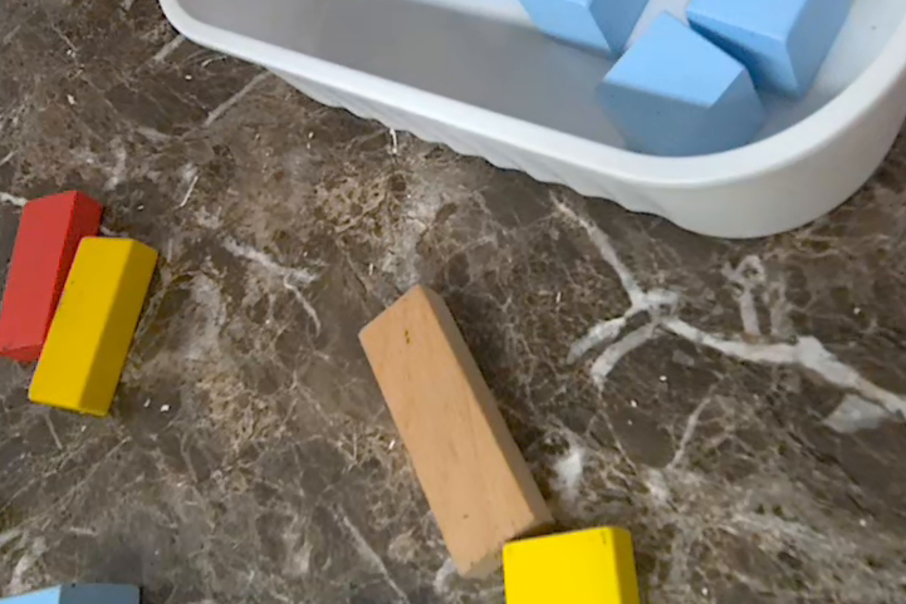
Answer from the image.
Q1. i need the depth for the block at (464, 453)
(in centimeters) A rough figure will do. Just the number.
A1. 23

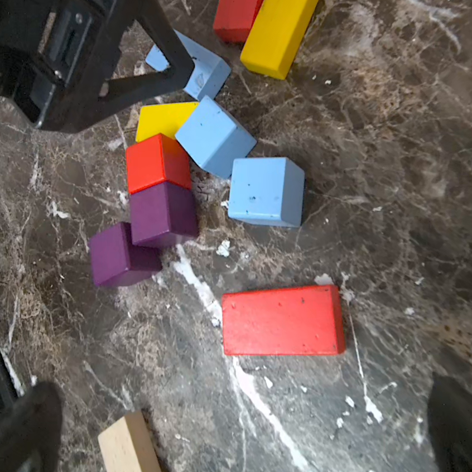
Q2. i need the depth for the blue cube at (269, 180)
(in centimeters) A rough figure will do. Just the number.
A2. 19

